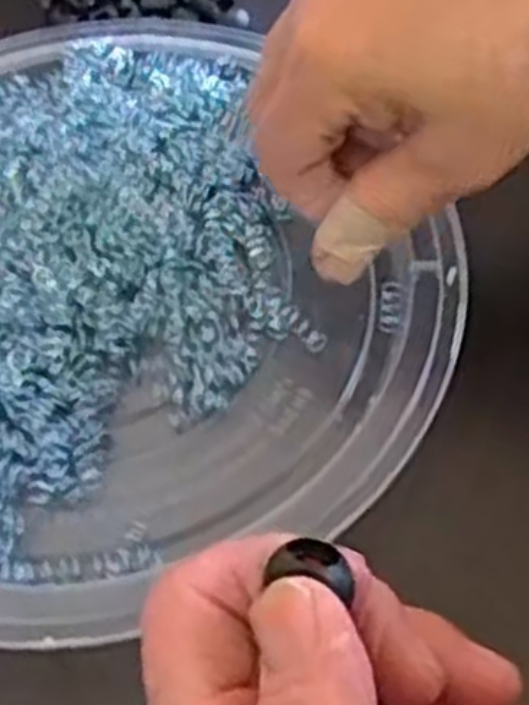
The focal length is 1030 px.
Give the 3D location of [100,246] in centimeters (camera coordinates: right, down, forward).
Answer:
(-5.4, -3.5, 33.8)

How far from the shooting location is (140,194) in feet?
1.148

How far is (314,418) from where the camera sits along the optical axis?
314 millimetres

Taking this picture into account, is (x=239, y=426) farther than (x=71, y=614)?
Yes

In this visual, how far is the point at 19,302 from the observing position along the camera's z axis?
32.4 centimetres

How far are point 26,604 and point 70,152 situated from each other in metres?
0.157

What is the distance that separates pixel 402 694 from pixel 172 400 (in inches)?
4.62

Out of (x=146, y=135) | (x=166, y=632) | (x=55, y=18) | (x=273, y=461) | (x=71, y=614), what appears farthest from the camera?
(x=55, y=18)

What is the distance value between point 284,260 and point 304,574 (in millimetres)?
151

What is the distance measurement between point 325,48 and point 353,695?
0.157 m

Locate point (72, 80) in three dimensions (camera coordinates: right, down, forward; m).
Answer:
(-0.073, -0.103, 0.382)

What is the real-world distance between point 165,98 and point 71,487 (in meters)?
0.153

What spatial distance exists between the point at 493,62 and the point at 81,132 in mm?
167

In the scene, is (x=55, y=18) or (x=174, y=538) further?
(x=55, y=18)

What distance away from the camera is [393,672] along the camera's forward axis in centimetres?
23.1

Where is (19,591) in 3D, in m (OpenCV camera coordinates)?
(-0.065, 0.062, 0.282)

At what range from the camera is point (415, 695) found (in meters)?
0.230

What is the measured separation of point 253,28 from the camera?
402 millimetres

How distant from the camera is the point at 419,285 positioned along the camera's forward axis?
1.073 feet

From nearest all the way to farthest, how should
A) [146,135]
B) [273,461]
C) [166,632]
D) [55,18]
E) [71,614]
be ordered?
1. [166,632]
2. [71,614]
3. [273,461]
4. [146,135]
5. [55,18]

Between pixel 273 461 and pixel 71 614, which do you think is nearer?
pixel 71 614

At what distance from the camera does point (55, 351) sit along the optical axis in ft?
1.049

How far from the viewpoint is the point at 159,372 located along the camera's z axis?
32.1 centimetres
